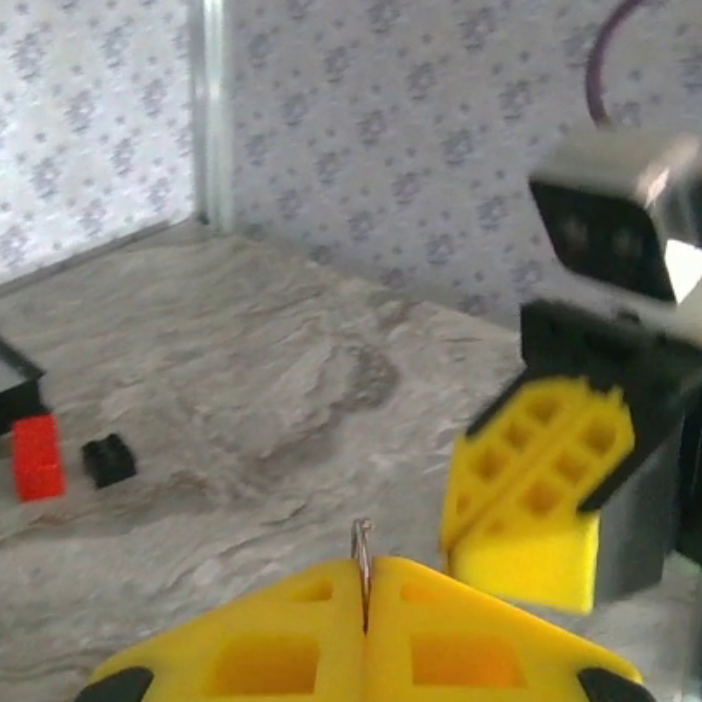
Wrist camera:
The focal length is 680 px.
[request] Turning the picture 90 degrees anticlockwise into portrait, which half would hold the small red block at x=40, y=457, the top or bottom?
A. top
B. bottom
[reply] B. bottom
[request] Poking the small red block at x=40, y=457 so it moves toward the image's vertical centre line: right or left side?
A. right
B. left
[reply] B. left
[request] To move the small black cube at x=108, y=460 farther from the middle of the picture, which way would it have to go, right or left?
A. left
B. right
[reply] A. left
